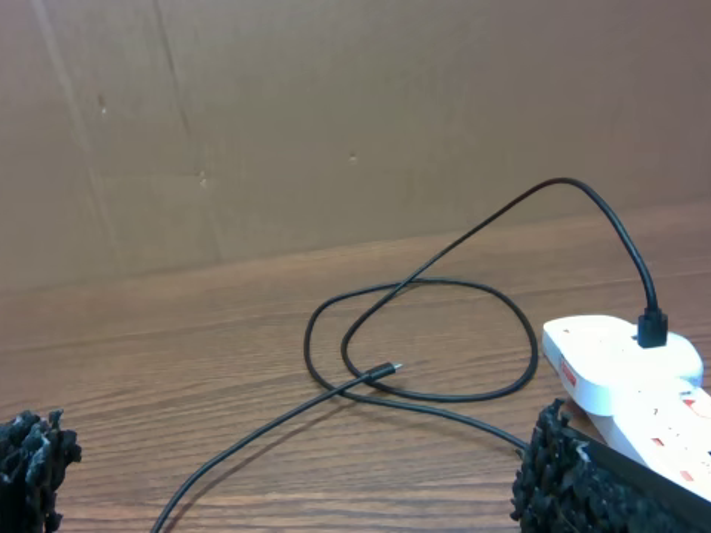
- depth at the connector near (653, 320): 26.8cm
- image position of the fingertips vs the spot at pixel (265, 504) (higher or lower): higher
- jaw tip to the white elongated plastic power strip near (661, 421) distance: 26.9cm
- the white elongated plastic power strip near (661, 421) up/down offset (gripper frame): down 11.8cm
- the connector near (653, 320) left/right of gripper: right
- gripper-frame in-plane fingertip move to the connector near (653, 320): right 20.0cm, then down 6.9cm
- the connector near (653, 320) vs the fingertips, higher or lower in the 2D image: higher
